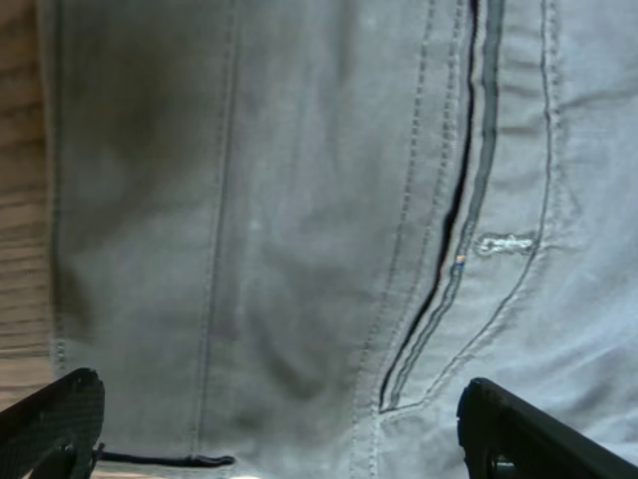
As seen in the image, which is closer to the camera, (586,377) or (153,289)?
(153,289)

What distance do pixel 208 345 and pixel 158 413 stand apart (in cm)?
3.3

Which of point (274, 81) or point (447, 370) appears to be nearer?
point (274, 81)

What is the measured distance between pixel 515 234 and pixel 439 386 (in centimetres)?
6.7

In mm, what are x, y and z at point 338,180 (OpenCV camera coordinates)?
(6, -18, 135)

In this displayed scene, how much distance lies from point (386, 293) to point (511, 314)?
0.172 ft

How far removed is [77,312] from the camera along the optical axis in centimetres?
13.0

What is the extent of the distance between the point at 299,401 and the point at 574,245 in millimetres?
118

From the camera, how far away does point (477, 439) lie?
0.09 meters

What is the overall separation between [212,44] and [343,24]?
0.04 meters

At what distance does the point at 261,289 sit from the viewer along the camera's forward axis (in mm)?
143

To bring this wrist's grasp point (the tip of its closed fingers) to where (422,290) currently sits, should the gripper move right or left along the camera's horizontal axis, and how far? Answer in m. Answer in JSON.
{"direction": "right", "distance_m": 0.045}

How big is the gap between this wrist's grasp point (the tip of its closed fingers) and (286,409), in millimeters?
78

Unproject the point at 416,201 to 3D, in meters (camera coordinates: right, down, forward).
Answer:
(0.032, -0.012, 0.145)

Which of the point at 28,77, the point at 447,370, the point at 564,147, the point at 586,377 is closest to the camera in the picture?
the point at 28,77

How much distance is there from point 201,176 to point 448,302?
0.10 metres

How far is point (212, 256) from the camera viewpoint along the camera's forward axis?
13.3cm

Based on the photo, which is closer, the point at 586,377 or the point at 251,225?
the point at 251,225

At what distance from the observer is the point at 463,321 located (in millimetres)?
166

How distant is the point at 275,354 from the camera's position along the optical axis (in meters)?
0.15

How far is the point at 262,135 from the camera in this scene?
0.12 m

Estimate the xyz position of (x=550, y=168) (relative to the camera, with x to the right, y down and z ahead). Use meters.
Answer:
(0.079, -0.024, 0.153)

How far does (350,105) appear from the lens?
0.416 ft

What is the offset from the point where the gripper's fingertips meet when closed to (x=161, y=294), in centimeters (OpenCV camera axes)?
(-4.1, -1.7, 3.9)

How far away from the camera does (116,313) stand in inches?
5.23

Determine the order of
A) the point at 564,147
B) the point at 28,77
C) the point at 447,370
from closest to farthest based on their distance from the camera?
the point at 28,77 → the point at 564,147 → the point at 447,370

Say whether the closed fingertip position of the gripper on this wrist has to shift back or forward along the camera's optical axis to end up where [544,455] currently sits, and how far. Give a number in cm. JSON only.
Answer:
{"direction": "back", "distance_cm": 2.6}
